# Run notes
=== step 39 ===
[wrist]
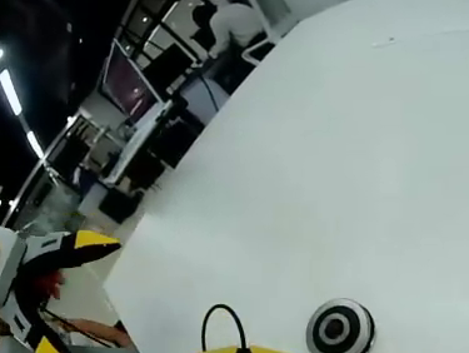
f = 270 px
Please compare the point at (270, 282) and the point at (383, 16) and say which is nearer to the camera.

the point at (270, 282)

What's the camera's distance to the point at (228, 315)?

21.6 cm

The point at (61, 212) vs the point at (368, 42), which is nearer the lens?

the point at (368, 42)

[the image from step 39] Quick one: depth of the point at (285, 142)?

35.6 cm

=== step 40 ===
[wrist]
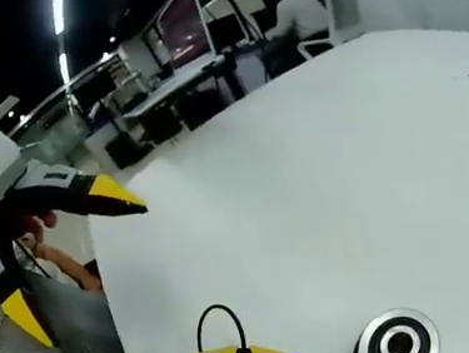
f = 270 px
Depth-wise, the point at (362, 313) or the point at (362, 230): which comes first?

the point at (362, 313)

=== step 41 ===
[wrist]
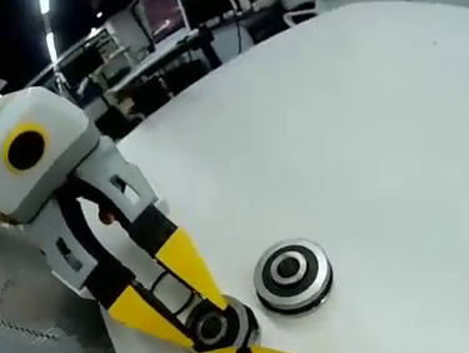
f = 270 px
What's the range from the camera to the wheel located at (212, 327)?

12.2 cm

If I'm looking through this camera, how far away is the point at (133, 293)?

12.9 cm

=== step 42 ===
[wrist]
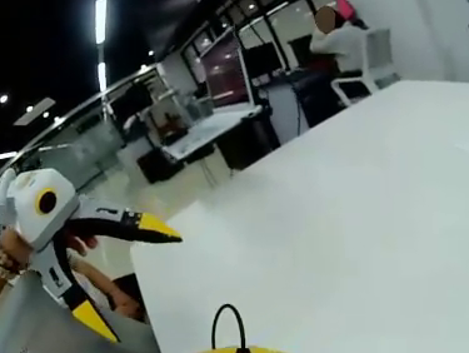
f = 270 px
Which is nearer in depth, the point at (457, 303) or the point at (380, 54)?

the point at (457, 303)

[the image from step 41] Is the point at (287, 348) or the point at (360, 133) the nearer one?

the point at (287, 348)

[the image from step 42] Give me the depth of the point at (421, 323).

16.5 cm

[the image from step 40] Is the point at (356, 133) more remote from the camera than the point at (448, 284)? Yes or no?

yes

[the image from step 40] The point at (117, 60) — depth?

466.4 cm

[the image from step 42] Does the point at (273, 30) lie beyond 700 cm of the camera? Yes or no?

no

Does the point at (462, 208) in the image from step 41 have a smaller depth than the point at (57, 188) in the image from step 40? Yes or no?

yes

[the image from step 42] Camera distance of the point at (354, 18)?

187.2 cm

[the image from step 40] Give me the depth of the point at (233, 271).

19.7 cm

